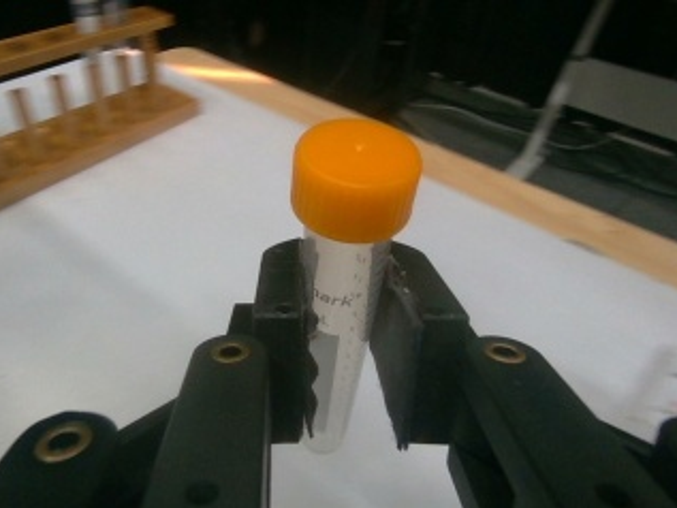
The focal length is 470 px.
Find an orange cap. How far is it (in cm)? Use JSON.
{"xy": [355, 176], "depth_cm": 5.9}
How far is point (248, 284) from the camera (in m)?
0.301
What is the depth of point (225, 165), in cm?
40.0
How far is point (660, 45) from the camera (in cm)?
149.9
